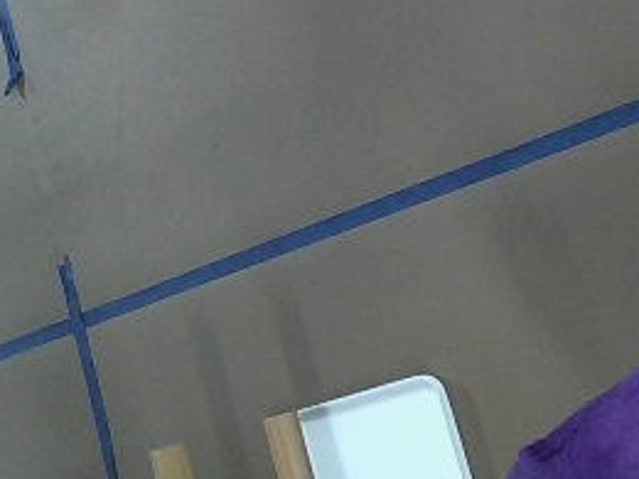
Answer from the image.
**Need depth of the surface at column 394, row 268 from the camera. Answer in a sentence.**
Its depth is about 578 millimeters.

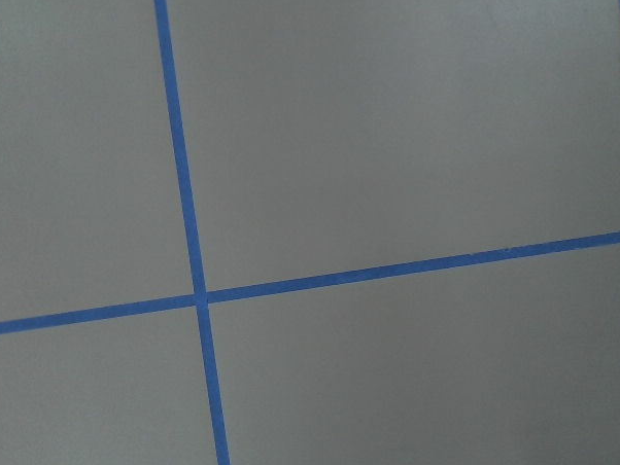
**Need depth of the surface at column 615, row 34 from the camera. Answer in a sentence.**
Its depth is about 422 millimeters.

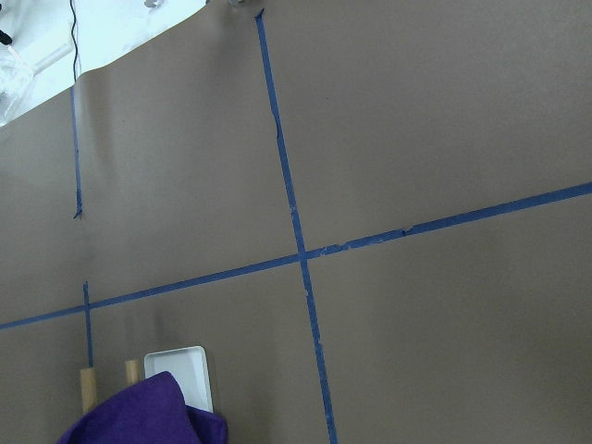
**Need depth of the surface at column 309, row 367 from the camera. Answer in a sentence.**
Its depth is about 509 millimeters.

